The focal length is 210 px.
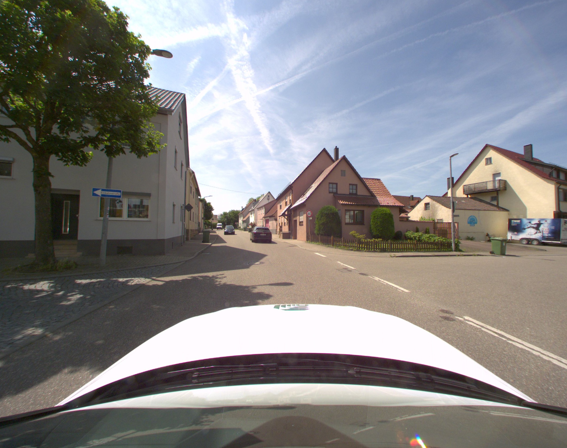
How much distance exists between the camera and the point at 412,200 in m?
60.2

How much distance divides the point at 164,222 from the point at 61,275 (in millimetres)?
4333

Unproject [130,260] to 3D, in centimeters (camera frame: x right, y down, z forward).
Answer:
(-594, 141, 843)

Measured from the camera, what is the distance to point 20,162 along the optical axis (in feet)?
27.3

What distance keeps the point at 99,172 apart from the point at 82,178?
64cm

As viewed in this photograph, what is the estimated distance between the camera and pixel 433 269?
7.92 metres

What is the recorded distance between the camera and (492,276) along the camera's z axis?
6.86 metres

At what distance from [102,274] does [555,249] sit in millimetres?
29087

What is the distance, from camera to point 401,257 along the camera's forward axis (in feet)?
37.2

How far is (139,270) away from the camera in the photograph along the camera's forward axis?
726 cm

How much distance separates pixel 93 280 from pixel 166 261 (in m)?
2.93

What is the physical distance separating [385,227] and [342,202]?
4120mm

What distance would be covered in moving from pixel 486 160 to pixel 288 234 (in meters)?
26.8

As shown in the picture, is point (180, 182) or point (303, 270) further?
point (180, 182)

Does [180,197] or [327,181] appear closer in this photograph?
[180,197]

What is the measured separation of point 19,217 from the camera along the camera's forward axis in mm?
8300

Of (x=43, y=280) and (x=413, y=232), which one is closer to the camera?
(x=43, y=280)

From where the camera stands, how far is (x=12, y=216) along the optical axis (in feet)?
27.0

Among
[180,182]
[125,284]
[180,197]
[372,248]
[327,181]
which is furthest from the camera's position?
[327,181]

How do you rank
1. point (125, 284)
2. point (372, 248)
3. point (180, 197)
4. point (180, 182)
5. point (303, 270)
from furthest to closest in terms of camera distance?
point (180, 197), point (180, 182), point (372, 248), point (303, 270), point (125, 284)

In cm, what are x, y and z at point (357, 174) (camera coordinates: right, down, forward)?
(724, -468, 2055)

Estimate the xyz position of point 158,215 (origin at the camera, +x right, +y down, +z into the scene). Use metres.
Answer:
(-5.76, -0.36, 10.01)

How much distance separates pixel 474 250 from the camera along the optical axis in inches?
568
